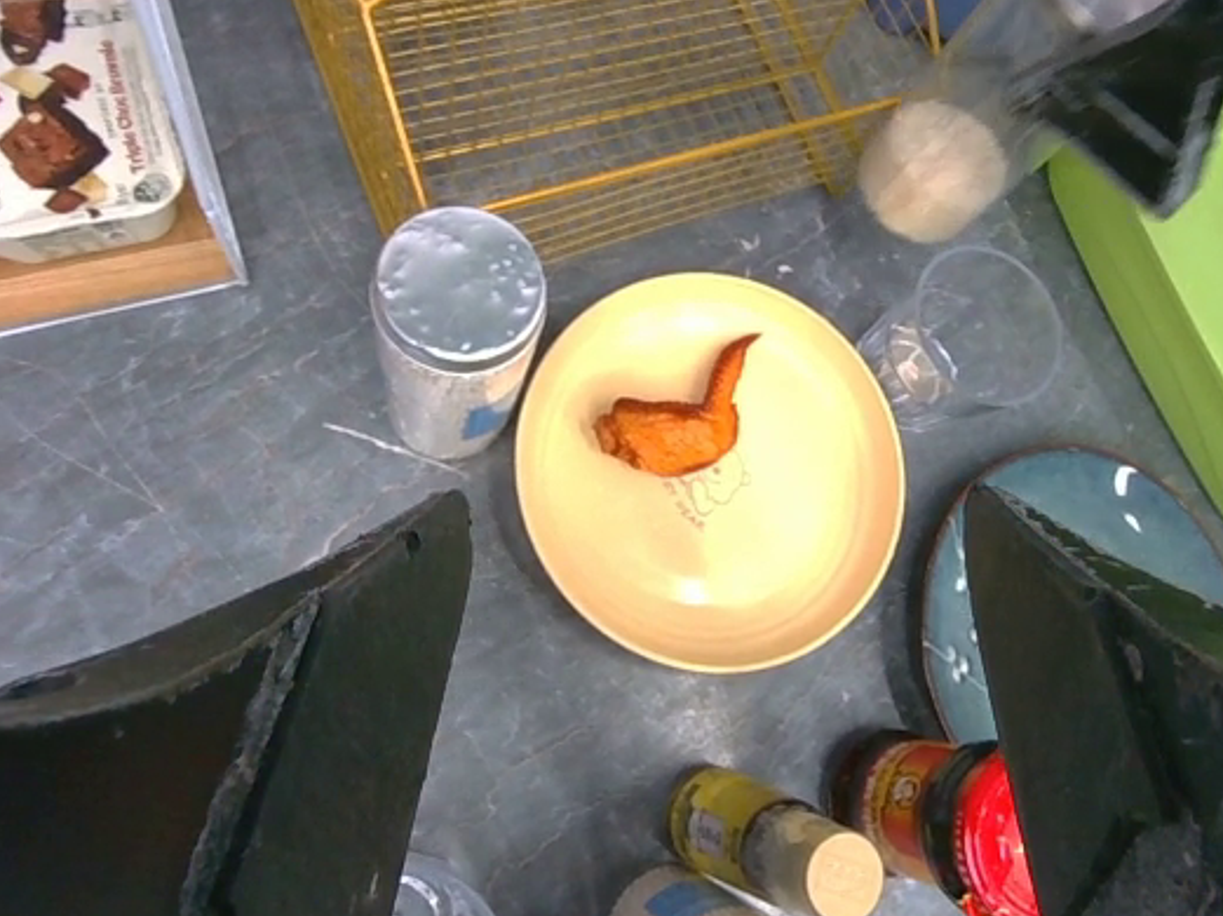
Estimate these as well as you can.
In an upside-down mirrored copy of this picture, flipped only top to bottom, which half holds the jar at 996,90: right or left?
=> right
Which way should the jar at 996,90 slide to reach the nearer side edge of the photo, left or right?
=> right
